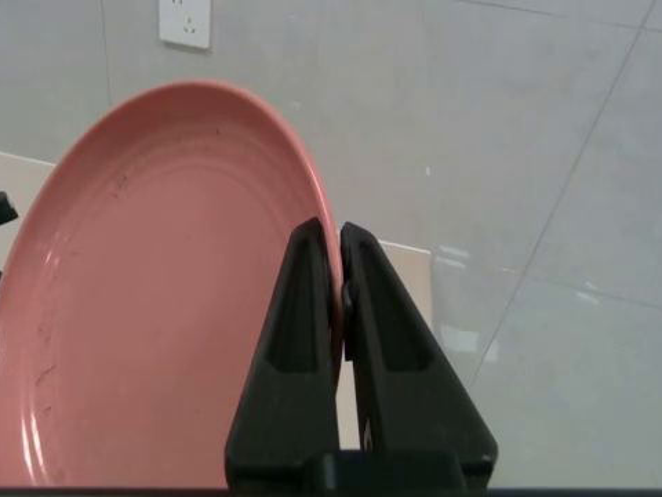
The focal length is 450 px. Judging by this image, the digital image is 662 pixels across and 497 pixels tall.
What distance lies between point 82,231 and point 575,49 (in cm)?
66.0

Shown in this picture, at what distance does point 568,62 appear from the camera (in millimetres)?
620

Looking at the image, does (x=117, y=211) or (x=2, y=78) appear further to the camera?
(x=2, y=78)

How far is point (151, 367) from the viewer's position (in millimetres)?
165

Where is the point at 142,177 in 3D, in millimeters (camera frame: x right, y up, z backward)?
(-78, 29, -179)

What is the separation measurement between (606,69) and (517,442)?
2.633 feet

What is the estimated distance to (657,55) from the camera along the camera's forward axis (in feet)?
1.96

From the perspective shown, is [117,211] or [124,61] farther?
[124,61]

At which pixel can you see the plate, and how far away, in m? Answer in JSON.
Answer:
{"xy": [139, 318], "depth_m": 0.173}

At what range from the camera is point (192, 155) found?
17.0 centimetres

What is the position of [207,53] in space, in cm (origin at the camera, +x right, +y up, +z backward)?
(-20.5, 32.2, -72.0)

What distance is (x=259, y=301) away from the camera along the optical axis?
14.7 cm

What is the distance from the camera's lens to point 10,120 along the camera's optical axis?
2.868 feet

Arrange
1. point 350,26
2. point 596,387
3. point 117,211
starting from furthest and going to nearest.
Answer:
point 596,387 > point 350,26 > point 117,211

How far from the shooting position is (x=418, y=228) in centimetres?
80.9

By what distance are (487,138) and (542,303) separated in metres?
0.33

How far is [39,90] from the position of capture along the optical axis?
2.710ft

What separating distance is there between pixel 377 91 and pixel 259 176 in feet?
1.95
